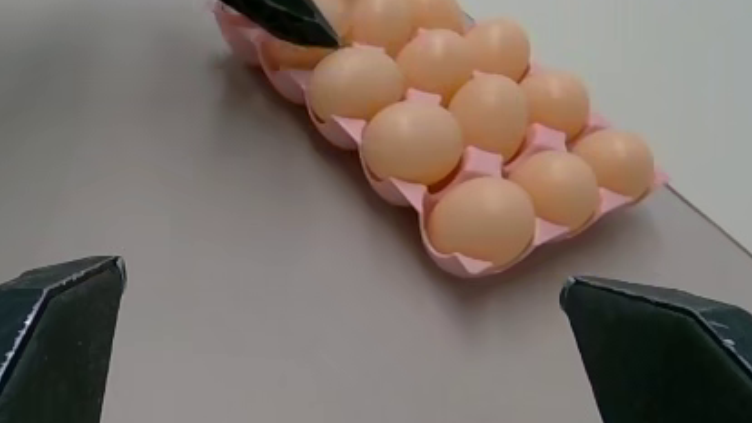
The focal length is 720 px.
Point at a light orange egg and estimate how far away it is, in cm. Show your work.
Position in the image: (487, 104)
Opposite edges: (454, 96), (526, 126)
Size in pixels = sqrt((526 - 454)^2 + (126 - 96)^2) = 78 px
Real size ≈ 3.6 cm
Distance from the camera = focal length * real size / size in pixels = 720 * 3.6 / 78 = 33.2 cm
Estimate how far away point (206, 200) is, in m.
0.324
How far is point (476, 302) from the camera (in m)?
0.301
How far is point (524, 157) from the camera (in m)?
0.336
